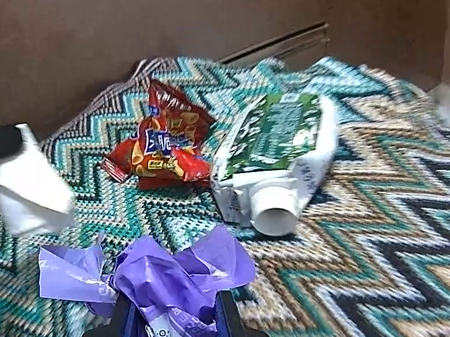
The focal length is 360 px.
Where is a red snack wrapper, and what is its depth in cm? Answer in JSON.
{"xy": [162, 152], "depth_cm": 23.8}
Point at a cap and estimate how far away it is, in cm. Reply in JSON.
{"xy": [274, 206], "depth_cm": 18.4}
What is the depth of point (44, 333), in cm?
20.0
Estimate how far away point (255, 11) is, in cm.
47.4
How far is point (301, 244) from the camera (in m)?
0.191
